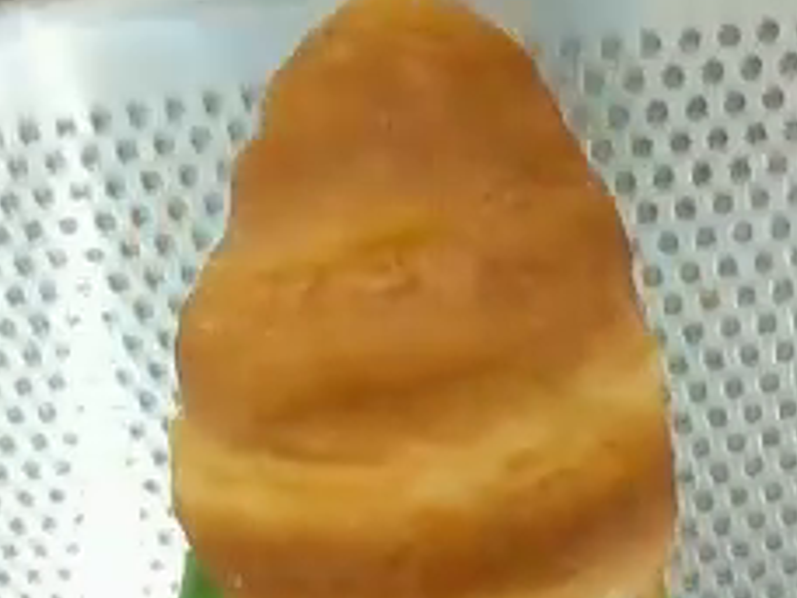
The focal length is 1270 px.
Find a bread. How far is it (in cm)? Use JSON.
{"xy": [424, 480], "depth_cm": 10.7}
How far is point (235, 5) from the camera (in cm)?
24.8
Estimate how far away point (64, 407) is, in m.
0.281
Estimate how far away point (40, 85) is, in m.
0.256
